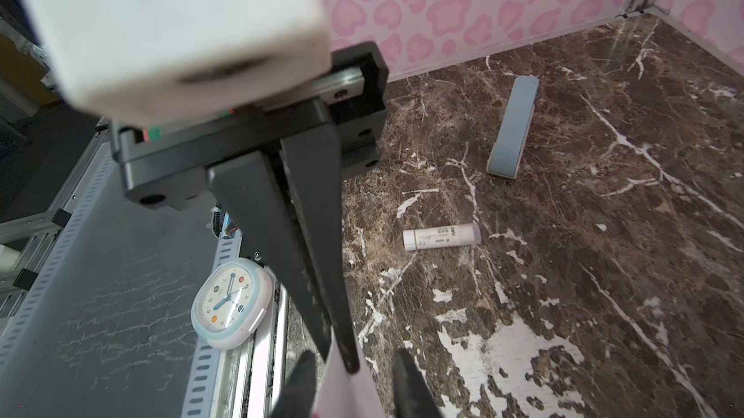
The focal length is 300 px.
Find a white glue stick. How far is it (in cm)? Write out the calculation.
Location: (463, 234)
Edge pixels: (403, 240), (480, 233)
Apparent span = √((480 - 403)² + (240 - 233)²) = 77 px
Physical span ≈ 9.7 cm
Depth = focal length × physical span / apparent span = 300 × 9.7 / 77 = 37.8 cm
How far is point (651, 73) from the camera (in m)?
0.483
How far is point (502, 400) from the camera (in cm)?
30.2
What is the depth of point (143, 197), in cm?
10.0
